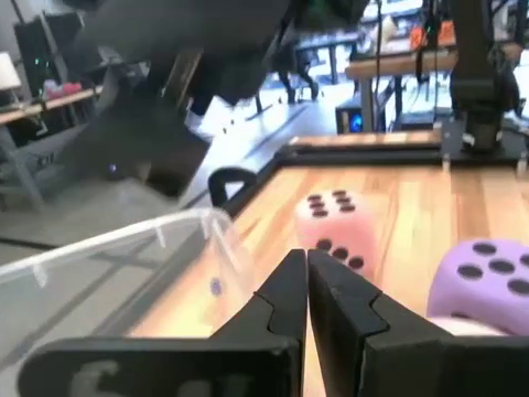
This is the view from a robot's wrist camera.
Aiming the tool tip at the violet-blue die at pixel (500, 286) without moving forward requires 15 cm right and 8 cm down.
